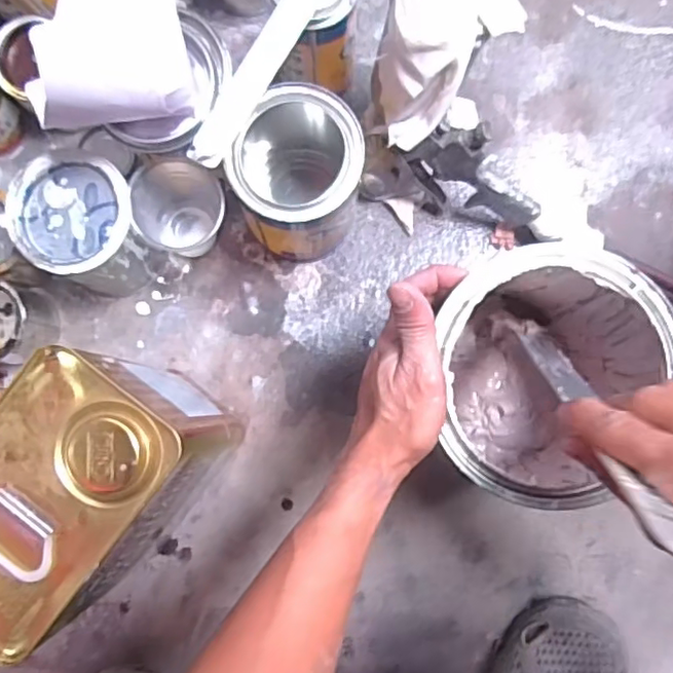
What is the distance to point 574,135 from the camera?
628 mm

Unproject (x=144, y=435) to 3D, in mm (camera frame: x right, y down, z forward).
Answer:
(-112, 59, 353)

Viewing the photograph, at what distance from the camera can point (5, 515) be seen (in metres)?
0.346

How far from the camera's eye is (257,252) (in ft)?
2.021

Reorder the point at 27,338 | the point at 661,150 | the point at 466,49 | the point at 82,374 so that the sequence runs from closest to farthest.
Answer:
the point at 82,374 → the point at 466,49 → the point at 27,338 → the point at 661,150

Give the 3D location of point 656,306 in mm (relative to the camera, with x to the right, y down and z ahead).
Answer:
(201, -16, 403)

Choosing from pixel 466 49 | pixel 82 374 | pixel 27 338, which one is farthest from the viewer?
pixel 27 338

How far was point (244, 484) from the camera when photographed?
595mm

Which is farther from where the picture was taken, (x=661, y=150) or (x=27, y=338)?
(x=661, y=150)

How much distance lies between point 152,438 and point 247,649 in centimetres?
12.7

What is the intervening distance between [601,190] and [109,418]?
0.504m

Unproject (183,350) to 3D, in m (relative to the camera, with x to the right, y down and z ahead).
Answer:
(-0.152, 0.018, 0.611)

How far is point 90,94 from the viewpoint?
0.424 metres

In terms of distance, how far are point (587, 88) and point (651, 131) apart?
74 millimetres

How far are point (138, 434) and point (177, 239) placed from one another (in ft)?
0.974

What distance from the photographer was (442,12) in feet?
1.517

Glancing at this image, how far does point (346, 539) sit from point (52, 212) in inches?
14.37

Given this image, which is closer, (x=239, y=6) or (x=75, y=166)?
(x=75, y=166)

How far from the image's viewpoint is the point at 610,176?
62.4cm

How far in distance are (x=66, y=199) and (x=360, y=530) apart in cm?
36.6

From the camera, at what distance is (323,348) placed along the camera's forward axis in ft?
2.000

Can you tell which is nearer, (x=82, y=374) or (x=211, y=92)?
(x=82, y=374)

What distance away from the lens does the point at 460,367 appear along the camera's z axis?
23.51 inches
